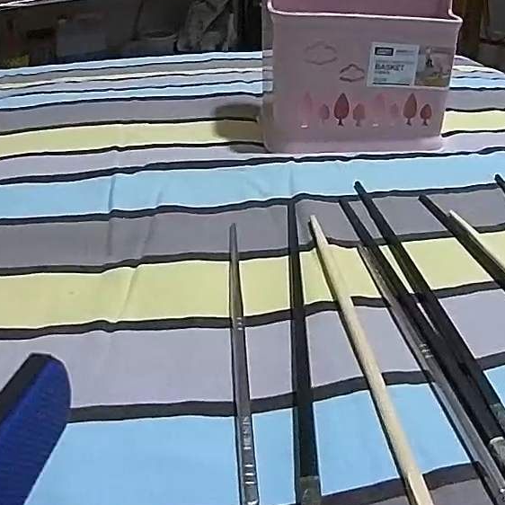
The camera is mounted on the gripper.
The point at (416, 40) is 8 cm above the tabletop.
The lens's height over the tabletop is 17 cm.
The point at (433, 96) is 4 cm above the tabletop.
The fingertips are 8 cm off the tabletop.
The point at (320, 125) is 2 cm above the tabletop.
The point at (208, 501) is 0 cm above the tabletop.
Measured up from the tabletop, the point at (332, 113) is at 3 cm.
